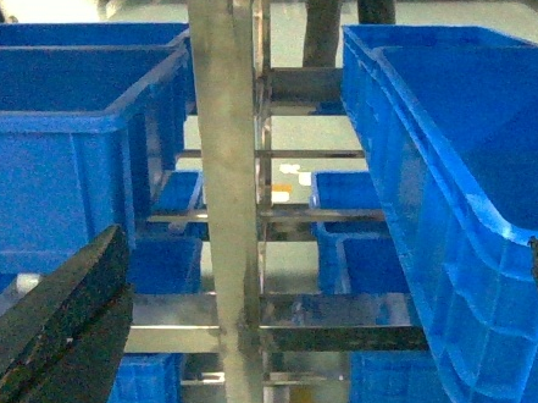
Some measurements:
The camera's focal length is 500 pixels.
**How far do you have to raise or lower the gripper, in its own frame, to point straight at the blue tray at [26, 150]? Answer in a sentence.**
You'd move 170 millimeters down.

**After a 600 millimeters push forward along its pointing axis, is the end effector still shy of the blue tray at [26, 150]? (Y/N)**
N.

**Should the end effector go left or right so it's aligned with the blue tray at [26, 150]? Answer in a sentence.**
Pretty sure it's left.

